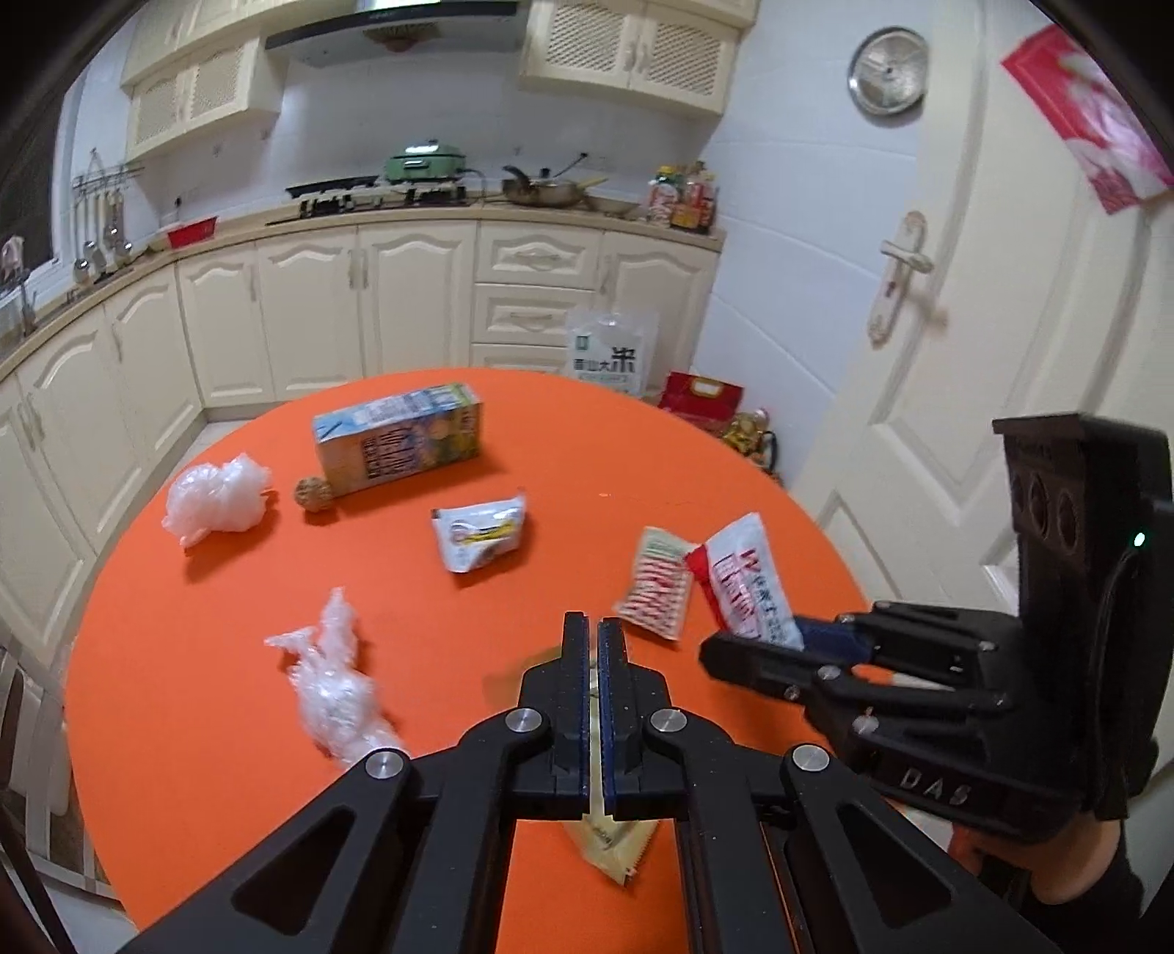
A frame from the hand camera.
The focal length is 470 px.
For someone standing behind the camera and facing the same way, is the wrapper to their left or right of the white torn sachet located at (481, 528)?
right
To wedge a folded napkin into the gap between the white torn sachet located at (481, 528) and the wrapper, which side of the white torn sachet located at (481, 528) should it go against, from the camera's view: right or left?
right
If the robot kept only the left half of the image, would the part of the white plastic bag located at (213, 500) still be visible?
yes
